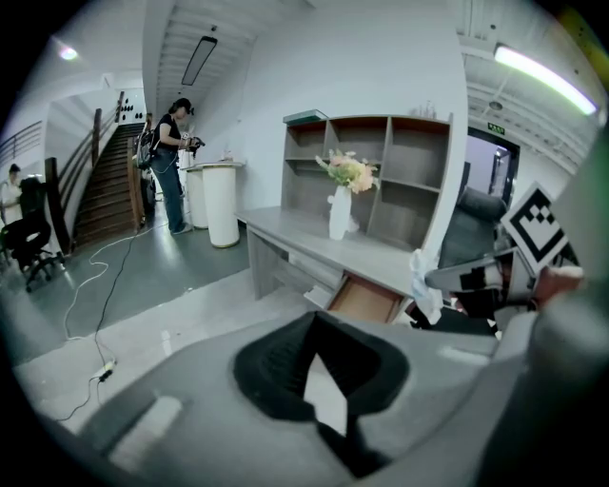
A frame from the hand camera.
> Depth-wise, the white pillar at <223, 202> or pixel <289, 149>: which comes first? Reply in plain English. Answer "n/a" if you can't see it.
Of the white pillar at <223, 202> and pixel <289, 149>, the camera is closer to pixel <289, 149>.
> At which pixel can you see any drawer, and how far away, in cm? Answer "n/a" if you can't see it.
<367, 300>, 45.8 centimetres
